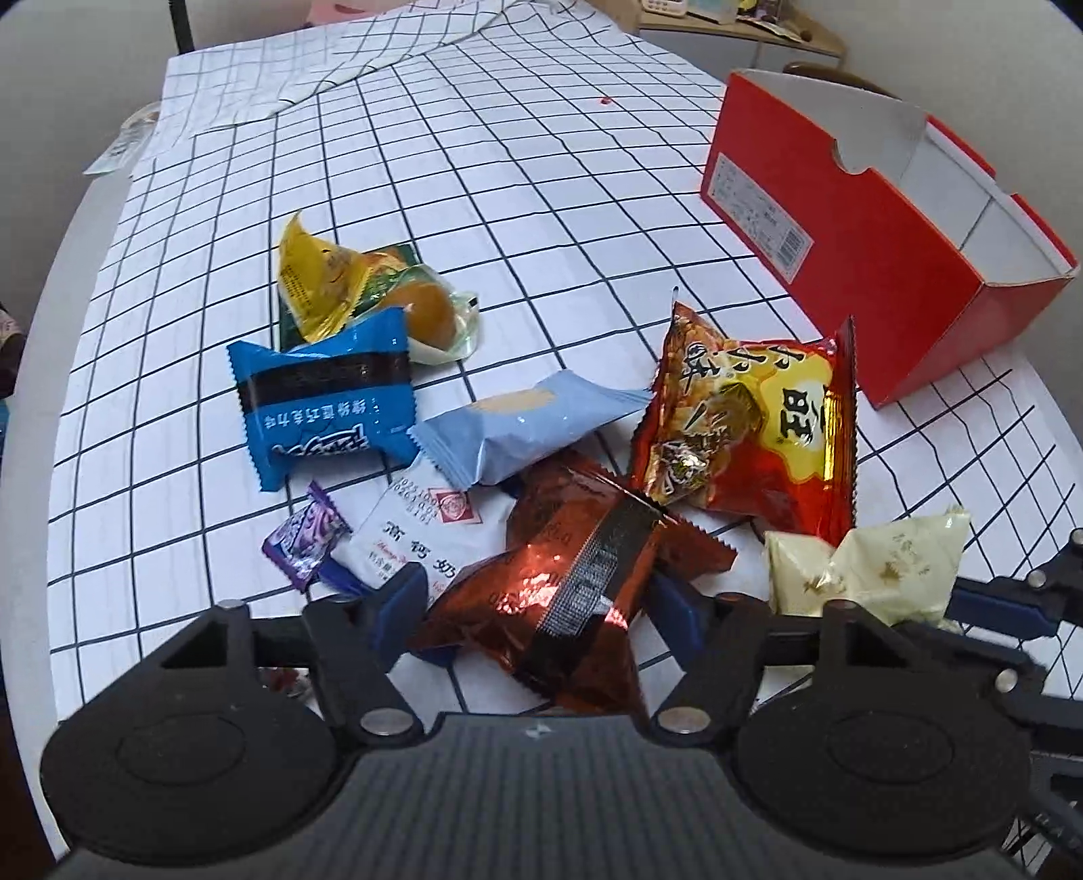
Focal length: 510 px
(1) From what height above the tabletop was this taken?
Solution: 19.5cm.
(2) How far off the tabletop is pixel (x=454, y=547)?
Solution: 1.7cm.
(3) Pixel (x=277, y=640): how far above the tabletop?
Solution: 10.2cm.
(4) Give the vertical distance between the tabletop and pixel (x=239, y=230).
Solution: 0.0cm.
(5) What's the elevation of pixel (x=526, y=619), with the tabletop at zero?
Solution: 5.7cm.
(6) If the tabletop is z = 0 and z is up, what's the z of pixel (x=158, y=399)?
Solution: 0.0cm.
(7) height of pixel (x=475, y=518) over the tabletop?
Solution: 1.8cm.
